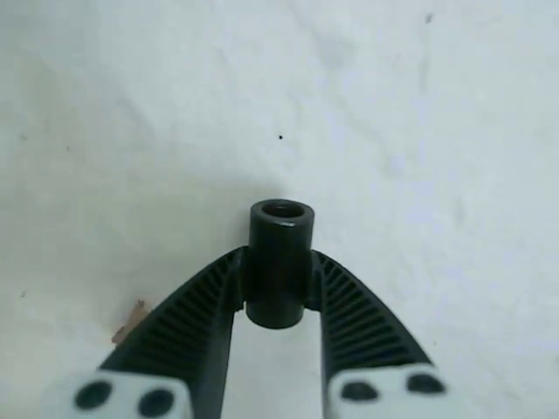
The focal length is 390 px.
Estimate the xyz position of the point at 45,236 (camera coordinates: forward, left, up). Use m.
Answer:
(0.130, 0.080, -0.009)

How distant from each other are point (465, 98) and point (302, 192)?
0.184 ft

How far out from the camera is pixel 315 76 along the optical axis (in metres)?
0.115

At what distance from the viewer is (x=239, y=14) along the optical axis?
109 mm

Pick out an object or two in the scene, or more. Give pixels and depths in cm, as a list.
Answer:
- black sleeve [279,253]: 11.2 cm

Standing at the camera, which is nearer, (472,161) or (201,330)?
(201,330)

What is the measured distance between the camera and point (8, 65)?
11.3 centimetres

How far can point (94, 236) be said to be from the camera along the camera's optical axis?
13.0 centimetres

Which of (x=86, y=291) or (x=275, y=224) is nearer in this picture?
(x=275, y=224)

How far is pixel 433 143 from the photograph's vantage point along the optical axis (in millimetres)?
121

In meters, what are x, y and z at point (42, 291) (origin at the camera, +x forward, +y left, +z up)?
(0.136, 0.085, -0.028)

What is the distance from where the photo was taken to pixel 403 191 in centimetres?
12.6

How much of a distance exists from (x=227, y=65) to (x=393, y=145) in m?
0.055

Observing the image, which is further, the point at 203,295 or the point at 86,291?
the point at 86,291

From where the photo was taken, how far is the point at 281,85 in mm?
115

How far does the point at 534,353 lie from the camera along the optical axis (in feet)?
0.482

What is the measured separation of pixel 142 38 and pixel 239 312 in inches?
3.66

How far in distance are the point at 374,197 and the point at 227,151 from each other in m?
0.049
